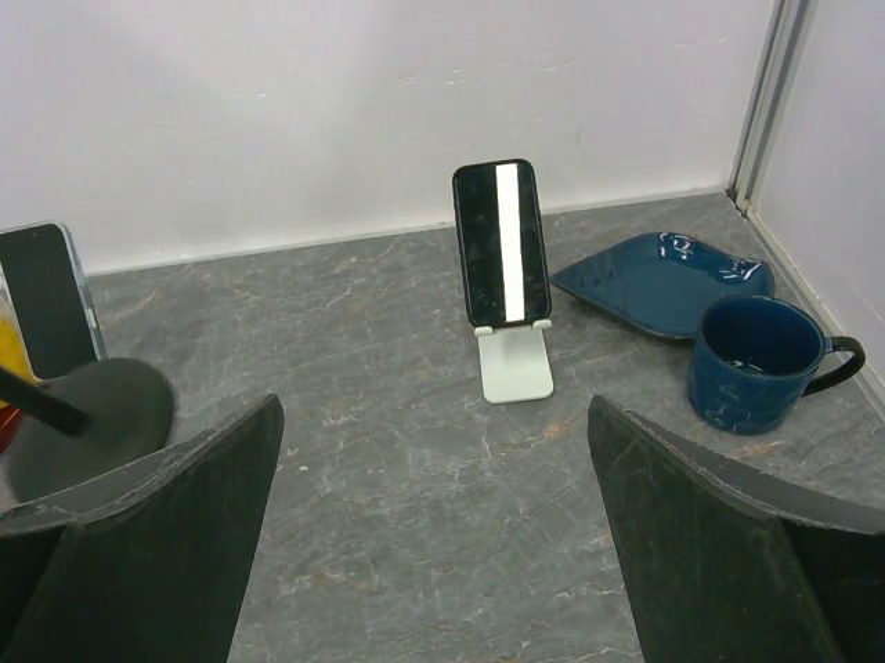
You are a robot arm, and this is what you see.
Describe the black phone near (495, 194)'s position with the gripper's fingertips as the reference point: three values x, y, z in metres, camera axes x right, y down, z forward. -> 0.052, -0.145, 0.335
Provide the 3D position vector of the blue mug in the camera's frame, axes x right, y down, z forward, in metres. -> 0.278, 0.014, 0.463
